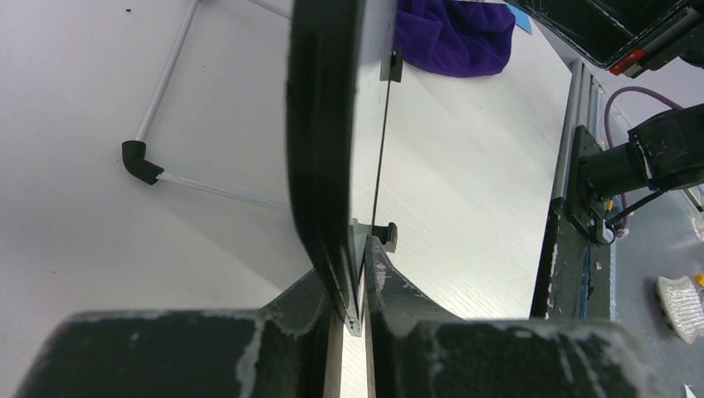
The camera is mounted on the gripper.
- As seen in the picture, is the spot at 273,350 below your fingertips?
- Yes.
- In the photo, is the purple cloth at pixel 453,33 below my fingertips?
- No.
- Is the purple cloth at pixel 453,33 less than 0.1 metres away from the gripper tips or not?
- No.
